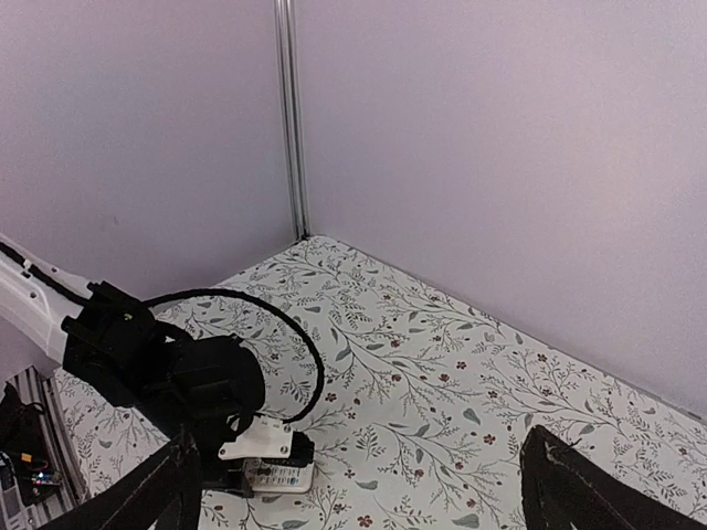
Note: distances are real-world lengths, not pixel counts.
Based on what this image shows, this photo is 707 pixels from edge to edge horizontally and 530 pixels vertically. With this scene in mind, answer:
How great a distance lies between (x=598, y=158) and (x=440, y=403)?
419 millimetres

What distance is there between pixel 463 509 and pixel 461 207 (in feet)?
1.572

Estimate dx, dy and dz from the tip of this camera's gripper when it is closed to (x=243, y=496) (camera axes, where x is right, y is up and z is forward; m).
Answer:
(-0.132, -0.220, 0.275)

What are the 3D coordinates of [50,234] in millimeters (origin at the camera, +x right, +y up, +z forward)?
(-549, 50, 523)

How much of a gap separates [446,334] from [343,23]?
2.021 feet

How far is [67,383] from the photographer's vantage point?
0.520 metres

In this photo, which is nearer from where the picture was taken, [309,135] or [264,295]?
[264,295]

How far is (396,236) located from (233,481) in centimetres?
57.1

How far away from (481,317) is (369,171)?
1.191 feet

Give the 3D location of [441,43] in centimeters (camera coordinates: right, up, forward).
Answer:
(13.9, 35.4, 52.9)

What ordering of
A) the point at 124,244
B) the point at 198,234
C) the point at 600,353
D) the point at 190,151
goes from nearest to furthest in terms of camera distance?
the point at 600,353 → the point at 124,244 → the point at 190,151 → the point at 198,234

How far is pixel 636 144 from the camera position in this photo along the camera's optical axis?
39.0 centimetres

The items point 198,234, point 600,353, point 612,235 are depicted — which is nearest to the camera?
point 612,235

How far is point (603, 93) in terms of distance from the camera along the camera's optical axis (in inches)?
15.53

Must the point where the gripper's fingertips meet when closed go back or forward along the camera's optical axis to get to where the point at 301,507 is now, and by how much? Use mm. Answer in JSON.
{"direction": "forward", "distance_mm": 291}

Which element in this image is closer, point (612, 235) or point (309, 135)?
point (612, 235)

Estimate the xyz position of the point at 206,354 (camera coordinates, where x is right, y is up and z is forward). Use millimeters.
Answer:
(-120, -74, 281)

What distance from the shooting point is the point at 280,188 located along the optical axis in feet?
2.945

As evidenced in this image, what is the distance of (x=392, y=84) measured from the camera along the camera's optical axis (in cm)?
62.7

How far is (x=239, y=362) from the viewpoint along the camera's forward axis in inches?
11.61

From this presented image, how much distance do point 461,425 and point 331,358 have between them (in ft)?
0.760

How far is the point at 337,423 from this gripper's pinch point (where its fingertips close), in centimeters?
43.5

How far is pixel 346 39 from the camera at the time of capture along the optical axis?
647mm

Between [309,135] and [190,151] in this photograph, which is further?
[309,135]

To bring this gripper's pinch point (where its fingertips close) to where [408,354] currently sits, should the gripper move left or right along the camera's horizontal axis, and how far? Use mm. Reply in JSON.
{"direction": "right", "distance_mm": 85}

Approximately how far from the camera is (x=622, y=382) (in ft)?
1.651

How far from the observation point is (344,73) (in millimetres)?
688
